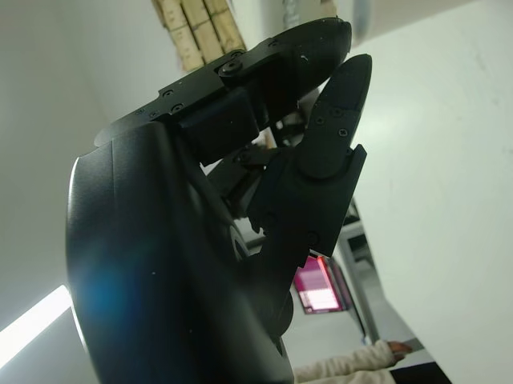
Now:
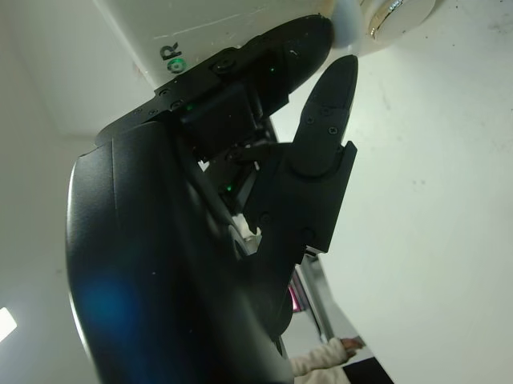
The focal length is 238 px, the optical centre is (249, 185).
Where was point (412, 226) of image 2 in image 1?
out of view
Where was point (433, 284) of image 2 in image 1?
out of view
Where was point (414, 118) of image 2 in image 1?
out of view
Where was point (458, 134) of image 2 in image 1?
out of view
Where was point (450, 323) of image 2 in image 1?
out of view
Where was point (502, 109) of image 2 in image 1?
out of view
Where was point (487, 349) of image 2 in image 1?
out of view
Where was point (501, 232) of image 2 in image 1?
out of view
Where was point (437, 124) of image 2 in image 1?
out of view
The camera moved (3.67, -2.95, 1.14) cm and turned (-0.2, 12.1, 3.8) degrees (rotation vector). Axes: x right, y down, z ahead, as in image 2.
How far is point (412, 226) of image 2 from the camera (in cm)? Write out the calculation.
In image 1: out of view, so can't triangulate
Depth by eye ≈ 18.4 cm
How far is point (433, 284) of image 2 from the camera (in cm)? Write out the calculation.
In image 1: out of view, so can't triangulate
Depth by eye ≈ 19.1 cm
